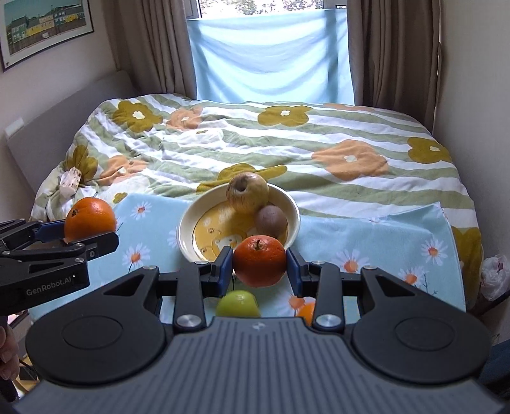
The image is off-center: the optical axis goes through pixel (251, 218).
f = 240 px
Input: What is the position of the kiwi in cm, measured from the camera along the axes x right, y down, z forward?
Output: (1.9, 3.6, 35.6)
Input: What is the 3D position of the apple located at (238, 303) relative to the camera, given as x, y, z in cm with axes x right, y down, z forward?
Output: (-2.2, 12.4, 25.2)
